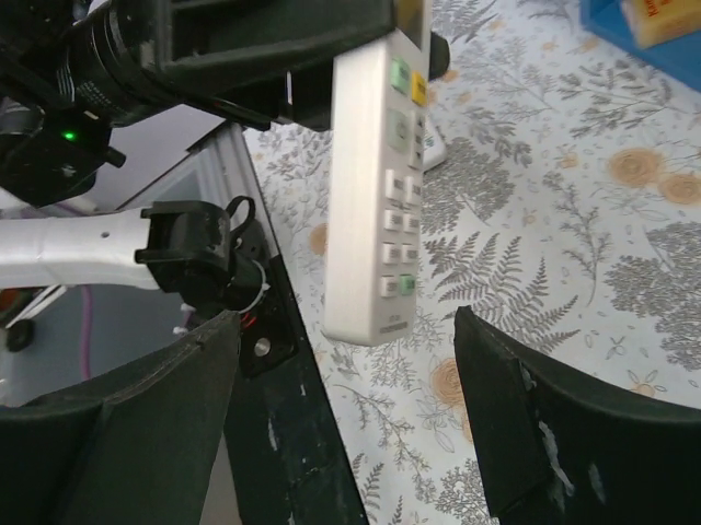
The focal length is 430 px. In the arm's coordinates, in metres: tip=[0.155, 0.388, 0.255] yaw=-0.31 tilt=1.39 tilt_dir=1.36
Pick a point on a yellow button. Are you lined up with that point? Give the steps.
Yellow button: pixel (420, 97)
Spot straight below the gripper: (346, 322)
Offset right in the image ≈ 0.040 m
Offset up in the image ≈ 0.066 m
Image right, in the arm's axes = (cos(yaw), sin(yaw)) = (cos(-0.31), sin(-0.31)) = (0.952, -0.305)
Image up, in the arm's axes = (-sin(yaw), cos(yaw)) = (0.305, 0.952)
Move = offset right · image right + offset up · image up = 0.040 · (0.952, -0.305) + 0.066 · (0.305, 0.952) = (0.058, 0.051) m
New position = tip + move = (0.155, 0.388) + (0.058, 0.051) = (0.213, 0.439) m
Distance to move = √(0.058² + 0.051²) = 0.077 m
Lined up (within 0.02 m)? 0.077 ≥ 0.02, so no
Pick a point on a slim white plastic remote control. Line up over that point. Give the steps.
Slim white plastic remote control: pixel (380, 79)
Spot straight below the gripper: (346, 322)
Offset right in the image ≈ 0.033 m
Offset up in the image ≈ 0.060 m
Image right, in the arm's axes = (cos(yaw), sin(yaw)) = (cos(-0.31), sin(-0.31)) = (0.952, -0.305)
Image up, in the arm's axes = (-sin(yaw), cos(yaw)) = (0.305, 0.952)
Move = offset right · image right + offset up · image up = 0.033 · (0.952, -0.305) + 0.060 · (0.305, 0.952) = (0.050, 0.047) m
New position = tip + move = (0.155, 0.388) + (0.050, 0.047) = (0.205, 0.435) m
Distance to move = √(0.050² + 0.047²) = 0.069 m
Already lined up (within 0.02 m)? 0.069 ≥ 0.02, so no
